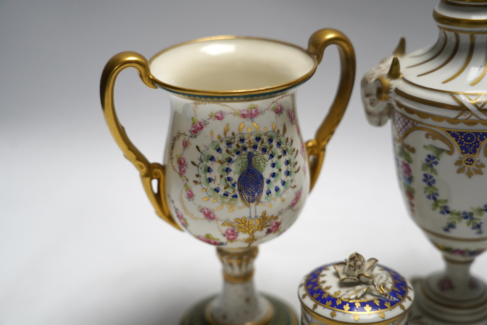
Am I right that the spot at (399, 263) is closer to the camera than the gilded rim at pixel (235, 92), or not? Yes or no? no
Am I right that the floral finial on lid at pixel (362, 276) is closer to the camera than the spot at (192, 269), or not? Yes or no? yes
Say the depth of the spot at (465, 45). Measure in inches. 17.2
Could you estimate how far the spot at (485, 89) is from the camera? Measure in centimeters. 42.0
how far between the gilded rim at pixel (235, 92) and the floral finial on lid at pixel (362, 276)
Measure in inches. 4.4
